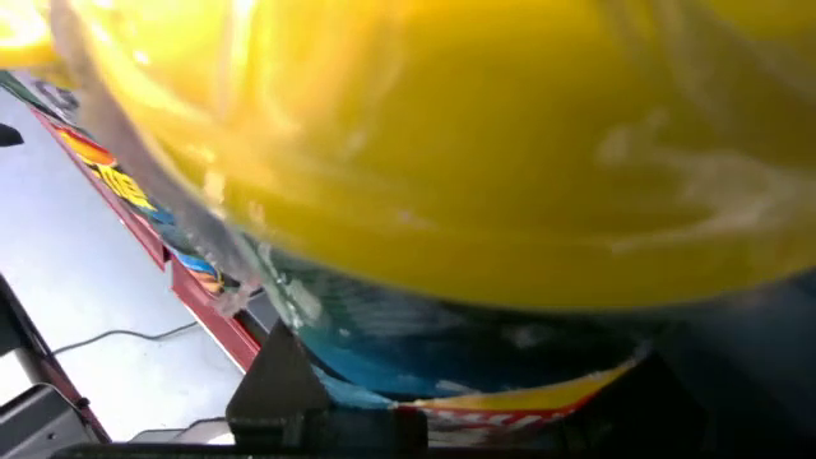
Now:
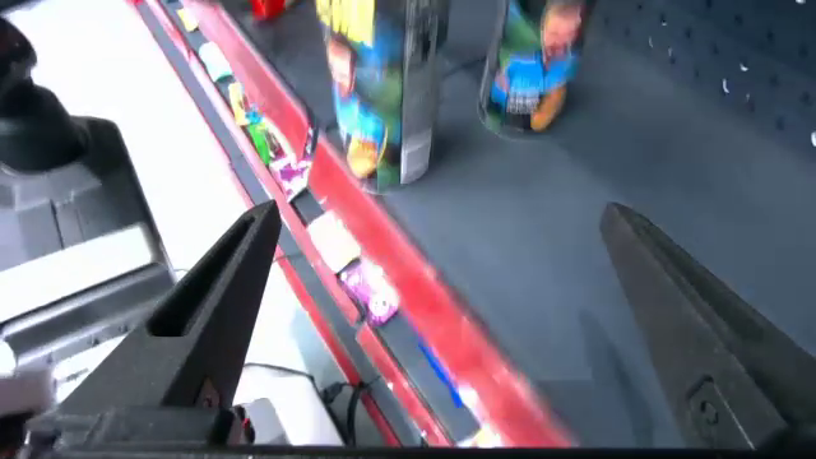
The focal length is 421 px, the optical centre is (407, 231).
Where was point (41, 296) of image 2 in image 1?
out of view
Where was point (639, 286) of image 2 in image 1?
on the gripper
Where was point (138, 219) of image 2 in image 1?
[11, 343]
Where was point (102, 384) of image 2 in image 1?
on the gripper
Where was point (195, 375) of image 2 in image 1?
on the gripper
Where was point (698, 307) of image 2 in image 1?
on the gripper
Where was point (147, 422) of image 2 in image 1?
on the gripper
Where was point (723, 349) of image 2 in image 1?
on the gripper
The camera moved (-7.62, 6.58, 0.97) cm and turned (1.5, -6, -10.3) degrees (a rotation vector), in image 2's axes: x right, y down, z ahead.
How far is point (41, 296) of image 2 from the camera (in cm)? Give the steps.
Same point in image 1: out of view, so can't triangulate
Depth ≈ 38.8 cm
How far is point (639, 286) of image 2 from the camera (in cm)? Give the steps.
Same point in image 1: it moves with the camera, so can't triangulate
Depth ≈ 10.6 cm
